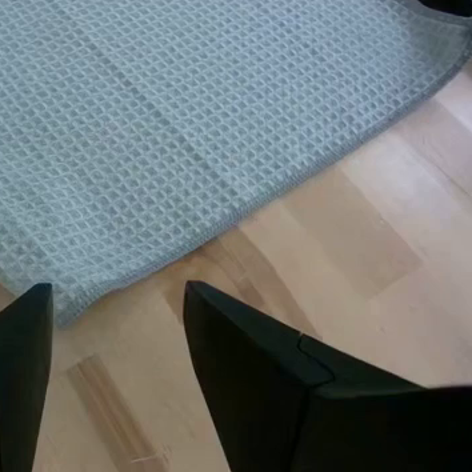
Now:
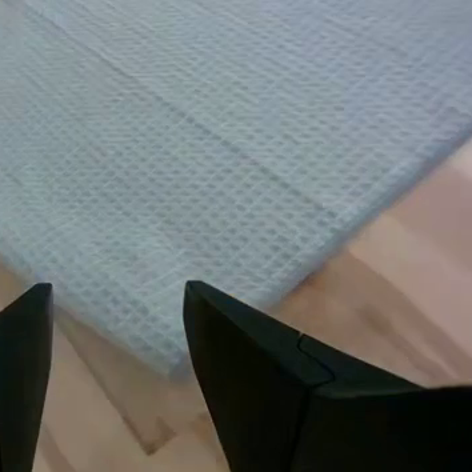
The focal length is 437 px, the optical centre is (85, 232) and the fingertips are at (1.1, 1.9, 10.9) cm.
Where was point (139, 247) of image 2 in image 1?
[46, 191]
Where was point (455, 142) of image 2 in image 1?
[346, 147]
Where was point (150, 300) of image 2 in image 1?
[47, 245]
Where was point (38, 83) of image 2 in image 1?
out of view
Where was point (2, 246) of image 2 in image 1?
out of view
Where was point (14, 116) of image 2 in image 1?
out of view
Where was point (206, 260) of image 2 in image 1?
[110, 215]
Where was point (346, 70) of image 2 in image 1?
[271, 60]
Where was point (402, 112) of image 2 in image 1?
[309, 111]
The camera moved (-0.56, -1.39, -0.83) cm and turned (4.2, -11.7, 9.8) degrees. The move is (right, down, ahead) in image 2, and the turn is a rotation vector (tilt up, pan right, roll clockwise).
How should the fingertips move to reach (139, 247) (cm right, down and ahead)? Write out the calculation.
Same point in image 1: (46, 191)
Lens distortion: small
Corrected for the turn = (46, 191) rotated by (-4.2, 11.7, -9.8) degrees = (131, 223)
Disparity in y = 223 - 247 = -24 px
Pixels from centre = 223 - 232 = -9 px
Depth = (focal length * move down - pixels from centre * move ahead) / disparity = (437 * (-1.39) - (-9) * (-0.83)) / (-24) = (-607.43 - 7.47) / (-24) = -614.9 / (-24) = 25.6 cm
Right of the camera = (x - centre x) * depth / focal length = (139 - 85) * 25.6 / 437 = 3.2 cm
Down from the camera = (y - centre y) * depth / focal length = (247 - 232) * 25.6 / 437 = 0.9 cm
Offset = (right, down, depth) - fingertips = (3.2, 0.9, 25.6) - (1.1, 1.9, 10.9) = (2.1, -1.0, 14.7) cm
Would closing now pinch that exact spot? no
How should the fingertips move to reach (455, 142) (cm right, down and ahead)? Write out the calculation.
Same point in image 1: (346, 147)
Lens distortion: small
Corrected for the turn = (346, 147) rotated by (-4.2, 11.7, -9.8) degrees = (460, 112)
Disparity in y = 112 - 142 = -30 px
Pixels from centre = 112 - 232 = -120 px
Depth = (focal length * move down - pixels from centre * move ahead) / disparity = (437 * (-1.39) - (-120) * (-0.83)) / (-30) = (-607.43 - 99.6) / (-30) = -707.03 / (-30) = 23.6 cm
Right of the camera: about 20.3 cm
Down from the camera: about -5.0 cm
Offset = (right, down, depth) - fingertips = (20.3, -5.0, 23.6) - (1.1, 1.9, 10.9) = (19.2, -6.9, 12.7) cm
Would closing now pinch that exact spot? no
